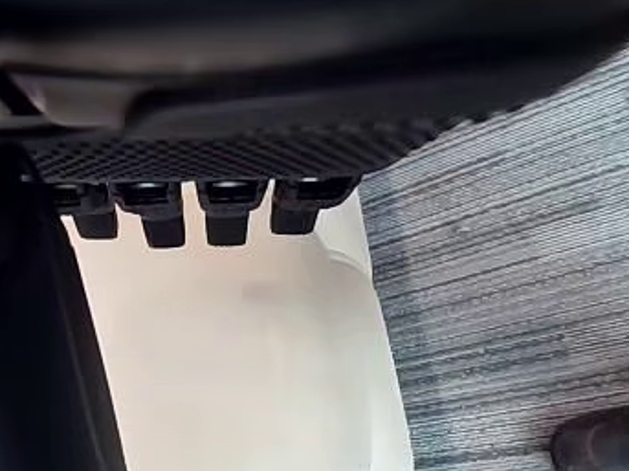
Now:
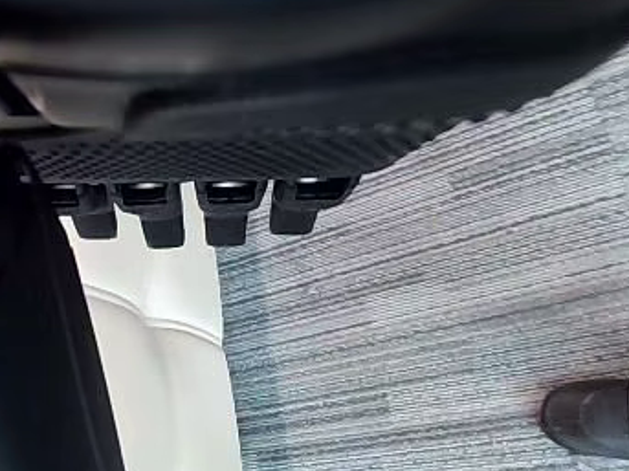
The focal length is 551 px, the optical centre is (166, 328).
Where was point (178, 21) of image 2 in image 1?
on the gripper
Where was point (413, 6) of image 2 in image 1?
on the gripper
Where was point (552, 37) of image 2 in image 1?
on the gripper
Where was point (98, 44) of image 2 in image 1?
on the gripper
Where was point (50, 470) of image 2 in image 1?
on the gripper
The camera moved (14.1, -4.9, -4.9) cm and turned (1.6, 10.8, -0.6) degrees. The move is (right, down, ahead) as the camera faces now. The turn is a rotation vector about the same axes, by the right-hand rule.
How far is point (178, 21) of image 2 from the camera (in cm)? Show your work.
Same point in image 1: it moves with the camera, so can't triangulate
Estimated depth ≈ 4.1 cm
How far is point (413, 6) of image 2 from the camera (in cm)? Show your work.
Same point in image 1: it moves with the camera, so can't triangulate
Estimated depth ≈ 4.0 cm
